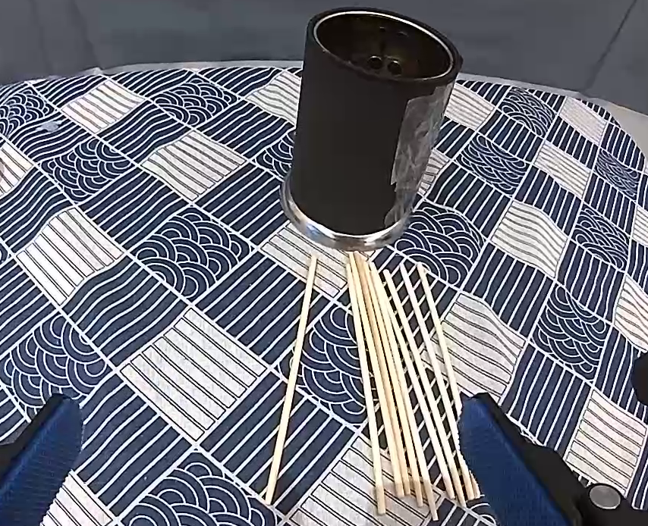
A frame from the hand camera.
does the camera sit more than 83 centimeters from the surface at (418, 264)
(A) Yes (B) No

B

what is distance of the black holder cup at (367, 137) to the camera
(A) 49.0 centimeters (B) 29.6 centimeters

B

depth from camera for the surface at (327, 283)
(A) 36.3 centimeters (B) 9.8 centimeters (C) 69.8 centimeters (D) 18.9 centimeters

A

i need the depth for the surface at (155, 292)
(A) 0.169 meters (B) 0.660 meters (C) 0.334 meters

C

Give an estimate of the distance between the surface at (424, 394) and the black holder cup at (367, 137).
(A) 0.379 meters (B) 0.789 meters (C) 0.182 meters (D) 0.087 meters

C

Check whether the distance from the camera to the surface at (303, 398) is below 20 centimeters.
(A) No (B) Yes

A

